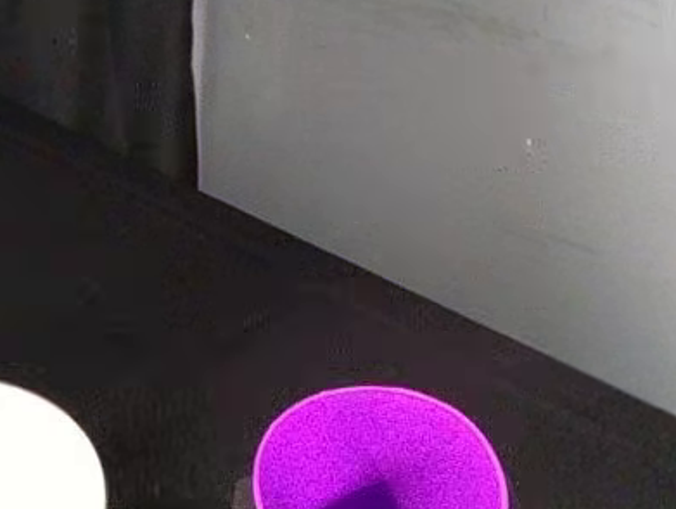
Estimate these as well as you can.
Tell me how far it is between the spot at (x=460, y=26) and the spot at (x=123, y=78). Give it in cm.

46.1

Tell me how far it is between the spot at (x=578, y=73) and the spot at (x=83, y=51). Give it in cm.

61.0

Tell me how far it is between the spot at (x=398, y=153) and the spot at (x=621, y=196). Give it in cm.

25.7

